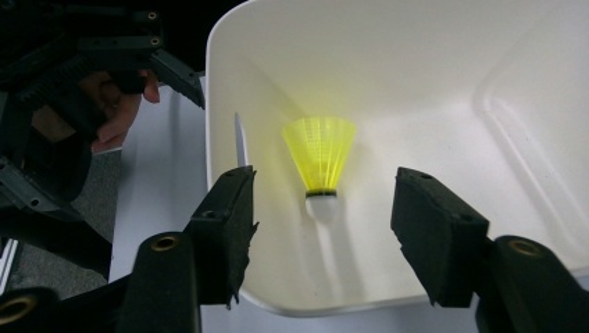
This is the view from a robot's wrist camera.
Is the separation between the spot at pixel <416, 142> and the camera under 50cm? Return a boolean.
true
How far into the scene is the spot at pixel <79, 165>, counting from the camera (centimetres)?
26.8cm
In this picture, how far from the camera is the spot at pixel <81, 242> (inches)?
15.2in
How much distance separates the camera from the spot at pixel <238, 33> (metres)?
0.192m
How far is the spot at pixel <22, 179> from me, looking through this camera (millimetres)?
144mm
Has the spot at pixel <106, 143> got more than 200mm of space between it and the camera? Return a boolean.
true
